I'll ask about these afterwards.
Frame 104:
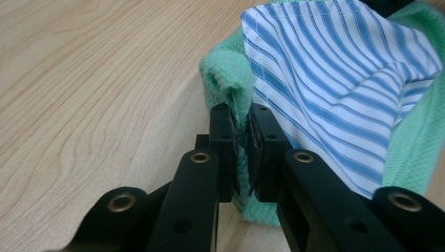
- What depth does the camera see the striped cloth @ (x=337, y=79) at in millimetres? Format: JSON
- {"estimate_mm": 146}
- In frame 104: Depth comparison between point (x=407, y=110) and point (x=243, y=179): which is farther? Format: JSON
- {"estimate": "point (x=407, y=110)"}
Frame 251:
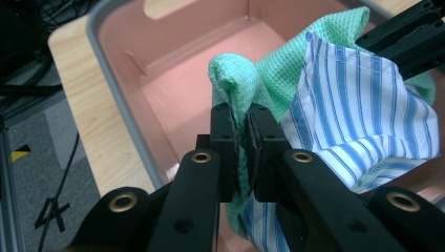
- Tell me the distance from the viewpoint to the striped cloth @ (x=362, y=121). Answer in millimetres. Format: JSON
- {"estimate_mm": 113}
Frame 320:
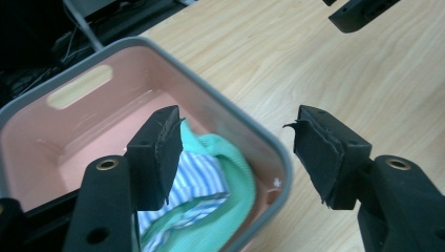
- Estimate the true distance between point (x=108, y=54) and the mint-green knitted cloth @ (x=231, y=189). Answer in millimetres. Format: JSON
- {"estimate_mm": 222}
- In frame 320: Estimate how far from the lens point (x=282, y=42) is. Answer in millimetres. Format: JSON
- {"estimate_mm": 372}
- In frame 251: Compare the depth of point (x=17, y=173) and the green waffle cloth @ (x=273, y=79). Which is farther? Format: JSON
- {"estimate": "point (x=17, y=173)"}
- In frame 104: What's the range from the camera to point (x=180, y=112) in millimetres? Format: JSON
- {"estimate_mm": 140}
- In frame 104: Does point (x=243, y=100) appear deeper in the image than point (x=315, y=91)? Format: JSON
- {"estimate": false}
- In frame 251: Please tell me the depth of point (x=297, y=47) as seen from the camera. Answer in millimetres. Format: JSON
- {"estimate_mm": 130}
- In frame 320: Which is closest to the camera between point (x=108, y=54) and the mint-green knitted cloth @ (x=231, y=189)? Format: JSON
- {"estimate": "mint-green knitted cloth @ (x=231, y=189)"}
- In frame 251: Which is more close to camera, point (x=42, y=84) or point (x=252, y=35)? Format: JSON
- {"estimate": "point (x=252, y=35)"}
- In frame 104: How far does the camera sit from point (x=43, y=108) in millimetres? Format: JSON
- {"estimate_mm": 134}
